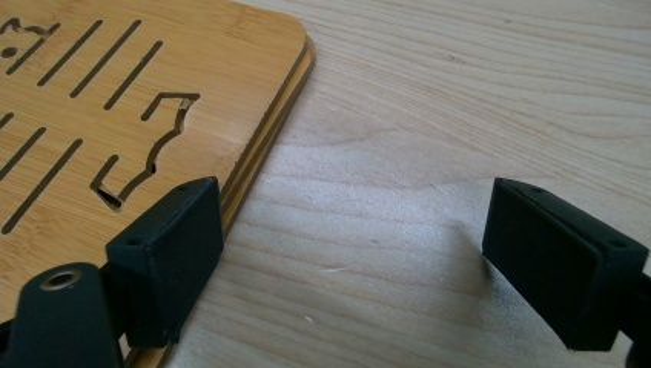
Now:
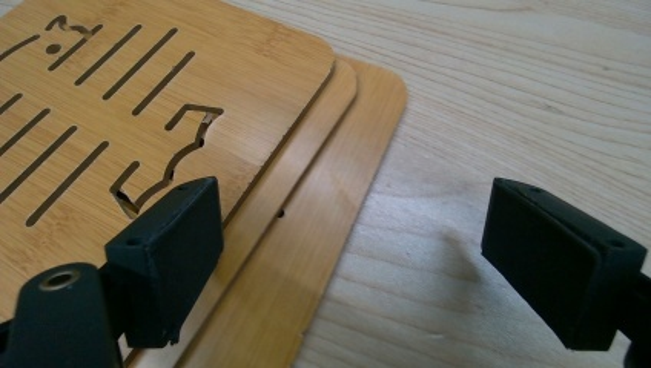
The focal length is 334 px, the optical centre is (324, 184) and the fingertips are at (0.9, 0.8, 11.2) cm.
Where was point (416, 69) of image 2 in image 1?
[329, 31]
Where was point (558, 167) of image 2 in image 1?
[457, 112]
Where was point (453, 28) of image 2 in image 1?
out of view
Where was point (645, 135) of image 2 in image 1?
[540, 79]
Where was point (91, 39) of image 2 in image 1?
[49, 38]
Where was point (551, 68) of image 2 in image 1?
[457, 23]
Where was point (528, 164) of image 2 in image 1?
[430, 110]
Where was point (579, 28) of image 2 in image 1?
out of view
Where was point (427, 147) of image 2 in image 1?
[334, 101]
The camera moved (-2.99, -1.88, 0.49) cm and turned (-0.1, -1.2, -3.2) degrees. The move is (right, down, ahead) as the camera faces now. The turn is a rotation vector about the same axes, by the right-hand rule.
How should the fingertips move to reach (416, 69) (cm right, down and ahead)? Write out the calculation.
Match in image 1: (329, 31)
Lens distortion: small
With the camera's turn undone = (329, 31) rotated by (0.1, 1.2, 3.2) degrees = (345, 31)
Shift in x = 345 - 416 = -71 px
Pixels from centre = 345 - 324 = 21 px
Depth = (focal length * move right - pixels from centre * move ahead) / shift = (334 * (-2.99) - 21 * 0.49) / (-71) = (-998.66 - 10.29) / (-71) = -1008.95 / (-71) = 14.2 cm
Right of the camera = (x - centre x) * depth / focal length = (416 - 324) * 14.2 / 334 = 3.9 cm
Down from the camera = (y - centre y) * depth / focal length = (69 - 184) * 14.2 / 334 = -4.9 cm
From the fingertips = (right, down, depth) - fingertips = (3.9, -4.9, 14.2) - (0.9, 0.8, 11.2) = (3.0, -5.7, 3.0) cm
If I closed now, would that point be between the fingertips? no
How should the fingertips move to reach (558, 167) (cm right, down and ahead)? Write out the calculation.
Match in image 1: (457, 112)
Lens distortion: small
With the camera's turn undone = (457, 112) rotated by (0.1, 1.2, 3.2) degrees = (469, 119)
Shift in x = 469 - 558 = -89 px
Pixels from centre = 469 - 324 = 145 px
Depth = (focal length * move right - pixels from centre * move ahead) / shift = (334 * (-2.99) - 145 * 0.49) / (-89) = (-998.66 - 71.05) / (-89) = -1069.71 / (-89) = 12.0 cm
Right of the camera = (x - centre x) * depth / focal length = (558 - 324) * 12.0 / 334 = 8.4 cm
Down from the camera = (y - centre y) * depth / focal length = (167 - 184) * 12.0 / 334 = -0.6 cm
From the fingertips = (right, down, depth) - fingertips = (8.4, -0.6, 12.0) - (0.9, 0.8, 11.2) = (7.5, -1.4, 0.8) cm
If I closed now, would that point be between the fingertips? no
